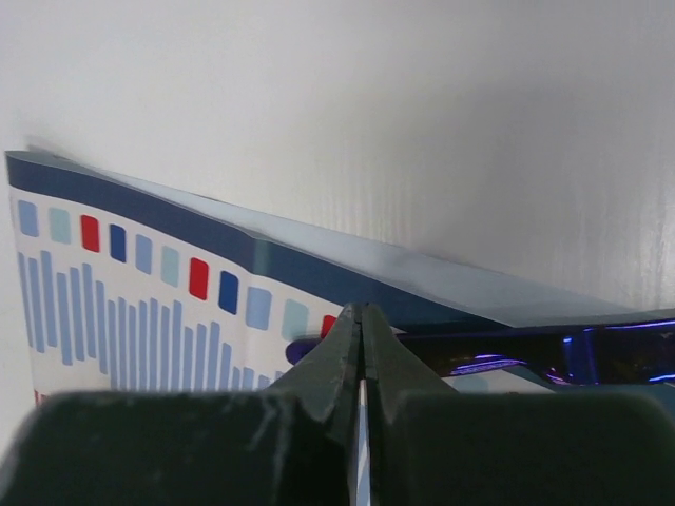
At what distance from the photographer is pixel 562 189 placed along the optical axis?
0.426 feet

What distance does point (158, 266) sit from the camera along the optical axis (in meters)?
0.228

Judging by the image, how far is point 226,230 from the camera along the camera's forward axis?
0.658 ft

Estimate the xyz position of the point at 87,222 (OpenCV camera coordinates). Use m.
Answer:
(-0.129, -0.015, 0.243)

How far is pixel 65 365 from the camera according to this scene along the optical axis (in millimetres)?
281

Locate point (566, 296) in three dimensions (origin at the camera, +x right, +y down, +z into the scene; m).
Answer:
(0.071, 0.014, 0.136)

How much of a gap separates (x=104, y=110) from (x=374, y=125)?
0.142 m

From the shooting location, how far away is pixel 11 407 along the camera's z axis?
1.171ft

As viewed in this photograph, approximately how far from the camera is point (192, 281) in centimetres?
21.9

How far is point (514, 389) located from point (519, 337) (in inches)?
0.75

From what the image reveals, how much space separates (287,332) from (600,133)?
13.8 centimetres

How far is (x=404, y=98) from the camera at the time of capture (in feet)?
0.486

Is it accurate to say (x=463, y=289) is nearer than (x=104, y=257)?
Yes

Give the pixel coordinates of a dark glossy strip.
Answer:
(605, 348)

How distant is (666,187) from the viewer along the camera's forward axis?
11.7 centimetres

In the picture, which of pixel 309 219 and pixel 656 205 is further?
pixel 309 219

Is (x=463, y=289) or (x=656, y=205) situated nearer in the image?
(x=656, y=205)

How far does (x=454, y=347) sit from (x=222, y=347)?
115 mm
